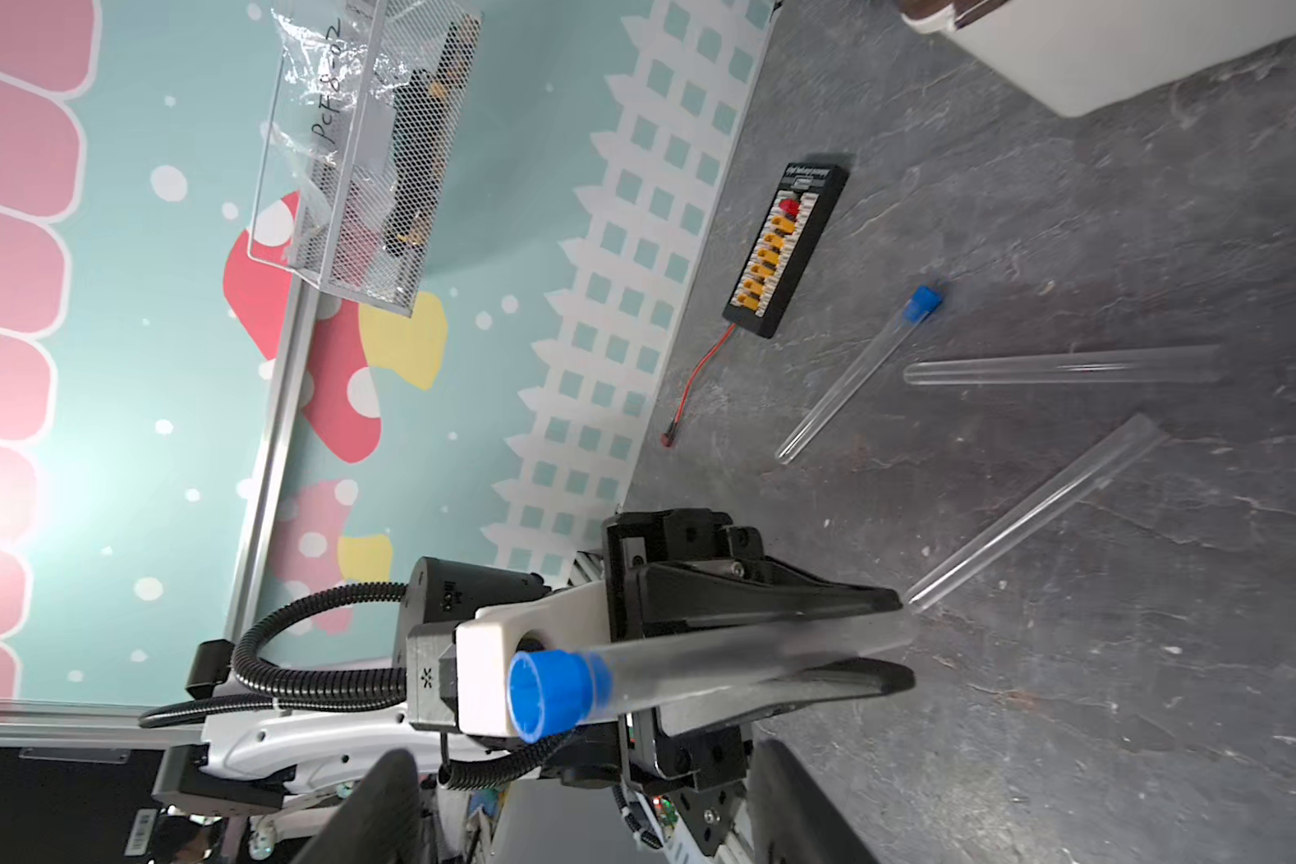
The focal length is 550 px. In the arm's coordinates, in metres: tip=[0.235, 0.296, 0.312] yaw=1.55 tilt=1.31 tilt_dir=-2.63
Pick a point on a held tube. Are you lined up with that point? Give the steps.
Held tube: at (738, 659)
Where the gripper would land if lowered straight down: (1271, 814)
Gap right in the picture ~ -0.023 m
Gap up in the picture ~ 0.033 m
Picture right, in the arm's axes = (cos(yaw), sin(yaw)) = (cos(1.55), sin(1.55)) = (0.021, 1.000)
Picture up, in the arm's axes = (-sin(yaw), cos(yaw)) = (-1.000, 0.021)
Move = gap right * picture right + gap up * picture up = -0.023 * (0.021, 1.000) + 0.033 * (-1.000, 0.021) = (-0.033, -0.022) m
New position = tip + move = (0.235, 0.296) + (-0.033, -0.022) = (0.202, 0.274) m
Distance to move = sqrt((-0.033)**2 + (-0.022)**2) = 0.040 m
Lined up (within 0.02 m)? 0.040 >= 0.02, so no
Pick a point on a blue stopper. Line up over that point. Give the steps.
Blue stopper: at (547, 693)
Where the gripper would land if lowered straight down: (1271, 814)
Gap right in the picture ~ -0.015 m
Gap up in the picture ~ 0.018 m
Picture right, in the arm's axes = (cos(yaw), sin(yaw)) = (cos(1.55), sin(1.55)) = (0.021, 1.000)
Picture up, in the arm's axes = (-sin(yaw), cos(yaw)) = (-1.000, 0.021)
Move = gap right * picture right + gap up * picture up = -0.015 * (0.021, 1.000) + 0.018 * (-1.000, 0.021) = (-0.018, -0.015) m
New position = tip + move = (0.235, 0.296) + (-0.018, -0.015) = (0.217, 0.281) m
Distance to move = sqrt((-0.018)**2 + (-0.015)**2) = 0.023 m
Already lined up (within 0.02 m)? 0.023 >= 0.02, so no
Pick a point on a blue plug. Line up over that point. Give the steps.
Blue plug: at (921, 303)
Where the gripper would land if lowered straight down: (1271, 814)
Gap right in the picture ~ -0.040 m
Gap up in the picture ~ 0.284 m
Picture right, in the arm's axes = (cos(yaw), sin(yaw)) = (cos(1.55), sin(1.55)) = (0.021, 1.000)
Picture up, in the arm's axes = (-sin(yaw), cos(yaw)) = (-1.000, 0.021)
Move = gap right * picture right + gap up * picture up = -0.040 * (0.021, 1.000) + 0.284 * (-1.000, 0.021) = (-0.285, -0.034) m
New position = tip + move = (0.235, 0.296) + (-0.285, -0.034) = (-0.050, 0.262) m
Distance to move = sqrt((-0.285)**2 + (-0.034)**2) = 0.287 m
Already lined up (within 0.02 m)? 0.287 >= 0.02, so no
